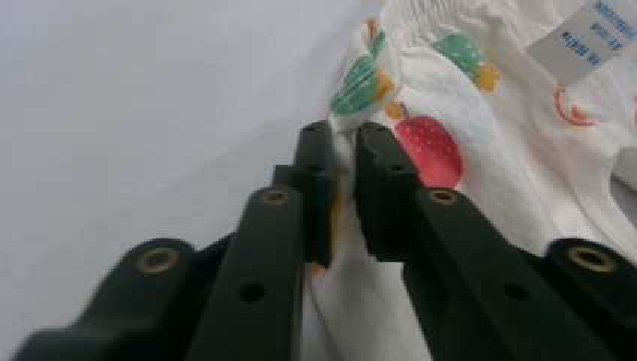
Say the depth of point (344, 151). 3.6 in
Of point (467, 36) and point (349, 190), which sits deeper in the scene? point (467, 36)
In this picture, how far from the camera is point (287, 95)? 4.5 in
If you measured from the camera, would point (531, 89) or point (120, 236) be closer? point (120, 236)
